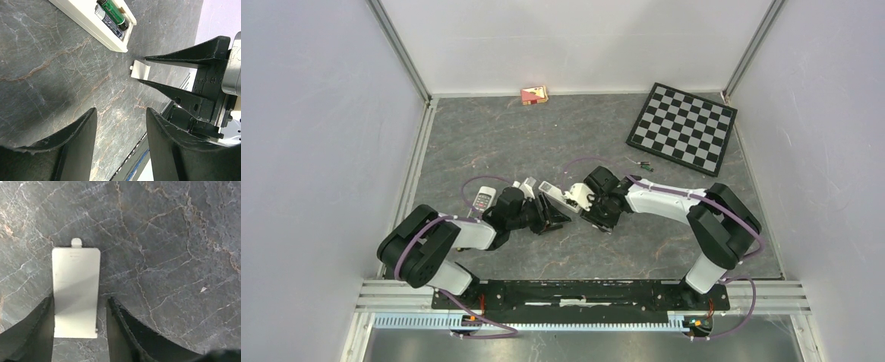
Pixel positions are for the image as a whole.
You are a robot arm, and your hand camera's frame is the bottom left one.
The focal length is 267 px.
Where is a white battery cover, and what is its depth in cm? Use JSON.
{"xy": [76, 286], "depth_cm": 14.3}
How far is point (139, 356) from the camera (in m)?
0.07
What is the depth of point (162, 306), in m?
0.15
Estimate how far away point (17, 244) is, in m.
0.13
